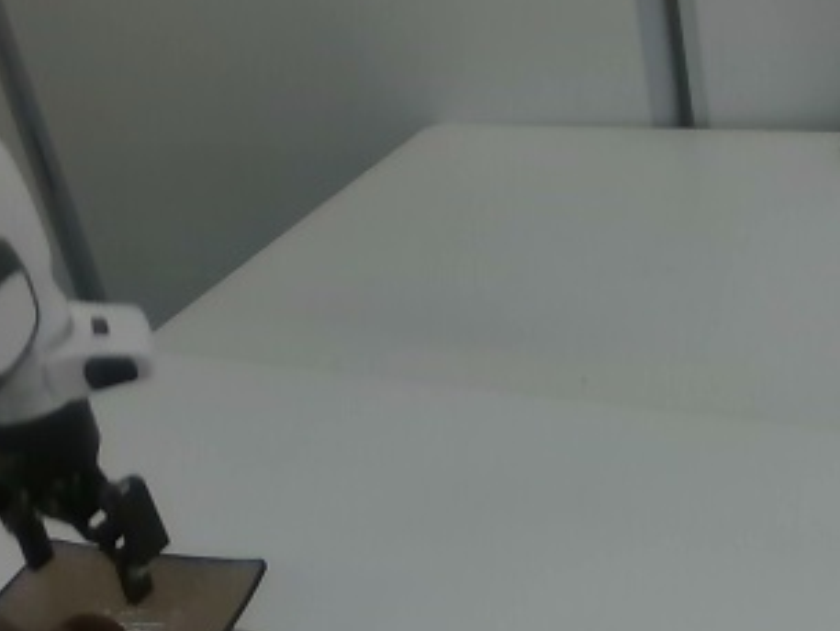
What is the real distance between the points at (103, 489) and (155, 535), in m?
0.049
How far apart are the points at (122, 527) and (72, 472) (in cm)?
4.8
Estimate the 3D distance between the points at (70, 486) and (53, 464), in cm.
2.9
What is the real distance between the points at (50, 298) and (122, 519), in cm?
15.4
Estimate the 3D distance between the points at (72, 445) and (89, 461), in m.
0.021
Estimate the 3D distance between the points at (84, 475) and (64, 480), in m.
0.015
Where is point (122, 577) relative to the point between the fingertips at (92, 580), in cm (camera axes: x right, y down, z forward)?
3.3, -0.4, -4.5
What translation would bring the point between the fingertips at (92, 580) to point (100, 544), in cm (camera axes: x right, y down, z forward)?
2.2, -2.8, -6.0
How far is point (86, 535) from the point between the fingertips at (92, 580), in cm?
7.6
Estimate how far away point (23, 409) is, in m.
1.049
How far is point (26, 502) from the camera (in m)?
1.135
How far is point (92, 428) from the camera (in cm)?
110.9
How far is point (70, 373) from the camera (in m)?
1.052
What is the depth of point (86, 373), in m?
1.058
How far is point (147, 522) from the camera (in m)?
1.121
